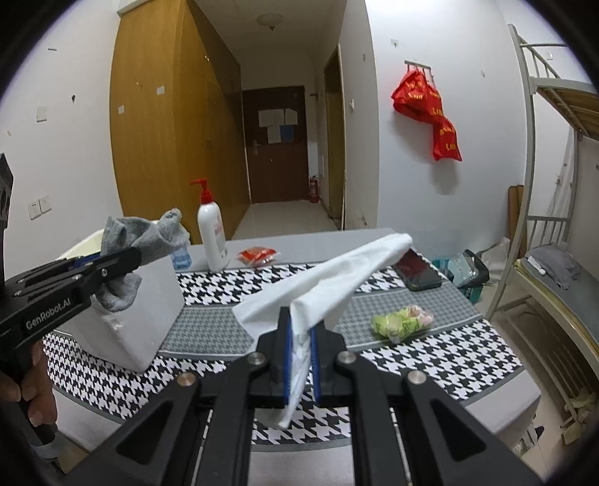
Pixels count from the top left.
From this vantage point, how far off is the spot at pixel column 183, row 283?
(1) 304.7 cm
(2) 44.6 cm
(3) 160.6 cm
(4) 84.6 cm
2
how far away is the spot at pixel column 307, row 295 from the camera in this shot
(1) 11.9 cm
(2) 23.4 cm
1
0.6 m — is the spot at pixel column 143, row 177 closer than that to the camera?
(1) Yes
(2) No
2
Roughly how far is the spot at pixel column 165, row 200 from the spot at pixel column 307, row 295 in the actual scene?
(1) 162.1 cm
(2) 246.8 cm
1
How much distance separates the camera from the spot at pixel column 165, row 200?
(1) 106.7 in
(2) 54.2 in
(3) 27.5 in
2
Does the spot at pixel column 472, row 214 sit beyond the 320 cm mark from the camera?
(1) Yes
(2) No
2
